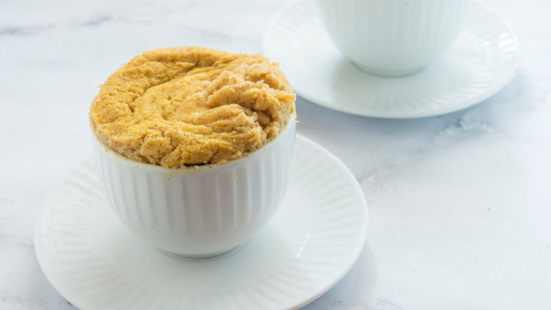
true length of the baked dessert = 8.7 cm
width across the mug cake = 8.7 cm
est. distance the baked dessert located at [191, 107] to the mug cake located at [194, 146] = 2.9 cm
